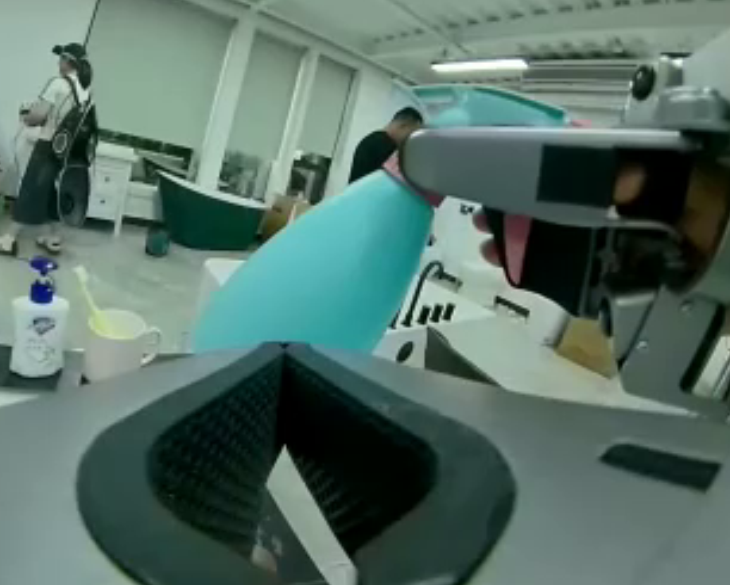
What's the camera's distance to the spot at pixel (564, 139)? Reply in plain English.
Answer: From where the picture was taken, the spot at pixel (564, 139) is about 0.11 meters away.
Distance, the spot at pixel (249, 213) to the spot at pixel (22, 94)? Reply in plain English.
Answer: In the real scene, the spot at pixel (249, 213) and the spot at pixel (22, 94) are separated by 2.56 meters, point to point.
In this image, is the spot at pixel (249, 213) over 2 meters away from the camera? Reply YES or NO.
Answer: YES.
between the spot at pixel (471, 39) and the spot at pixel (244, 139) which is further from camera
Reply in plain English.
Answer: Seen from the camera, of the spot at pixel (471, 39) and the spot at pixel (244, 139) the further one is the spot at pixel (244, 139).
